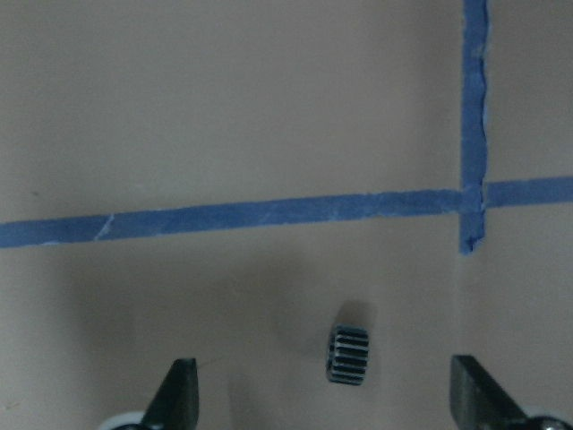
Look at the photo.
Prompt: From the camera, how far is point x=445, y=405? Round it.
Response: Point x=445, y=405 is at a depth of 0.16 m.

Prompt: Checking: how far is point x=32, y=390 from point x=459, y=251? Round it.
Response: Measured in 3D, the distance from point x=32, y=390 to point x=459, y=251 is 0.17 m.

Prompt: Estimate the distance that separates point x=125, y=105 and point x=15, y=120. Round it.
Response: distance from point x=125, y=105 to point x=15, y=120 is roughly 0.04 m

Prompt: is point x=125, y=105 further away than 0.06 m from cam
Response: Yes

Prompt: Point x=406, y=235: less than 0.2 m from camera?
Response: Yes

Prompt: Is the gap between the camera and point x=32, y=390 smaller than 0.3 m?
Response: Yes

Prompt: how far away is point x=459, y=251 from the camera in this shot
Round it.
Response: The depth at point x=459, y=251 is 0.15 m.

